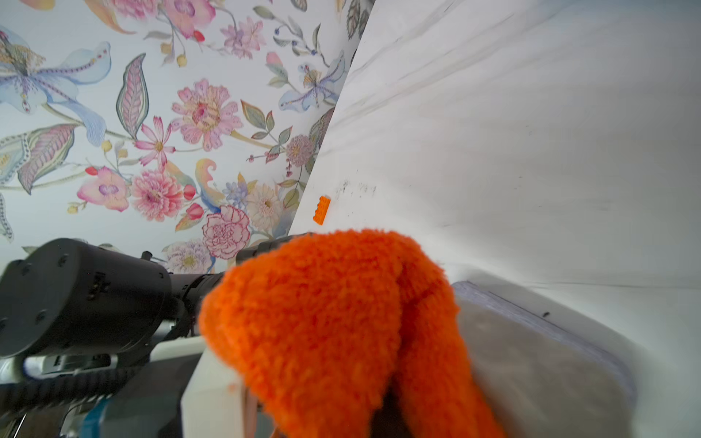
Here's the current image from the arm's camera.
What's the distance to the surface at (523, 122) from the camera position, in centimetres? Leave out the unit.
31.2
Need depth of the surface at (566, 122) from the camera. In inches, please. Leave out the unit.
10.9
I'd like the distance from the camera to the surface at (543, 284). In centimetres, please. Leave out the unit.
26.3
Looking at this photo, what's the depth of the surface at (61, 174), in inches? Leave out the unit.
19.9
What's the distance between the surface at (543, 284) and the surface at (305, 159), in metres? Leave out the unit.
0.653
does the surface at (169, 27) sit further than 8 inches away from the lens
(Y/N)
Y.
